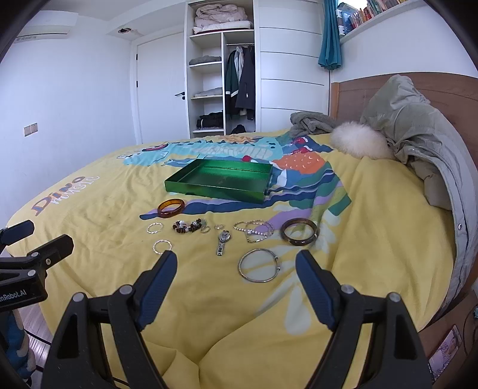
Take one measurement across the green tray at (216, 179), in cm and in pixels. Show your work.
True size ≈ 31.1 cm
Opposite edges: (175, 173), (268, 184)
Size in pixels = √((268 - 175)² + (184 - 173)²) = 94 px
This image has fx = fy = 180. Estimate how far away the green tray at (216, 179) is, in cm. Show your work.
Distance from the camera = focal length × true size / size in pixels = 180 × 31.1 / 94 = 59.6 cm
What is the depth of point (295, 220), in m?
0.38
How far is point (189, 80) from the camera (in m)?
1.58
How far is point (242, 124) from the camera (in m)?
1.98
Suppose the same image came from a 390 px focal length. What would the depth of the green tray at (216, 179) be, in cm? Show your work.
Distance from the camera = focal length × true size / size in pixels = 390 × 31.1 / 94 = 129.0 cm
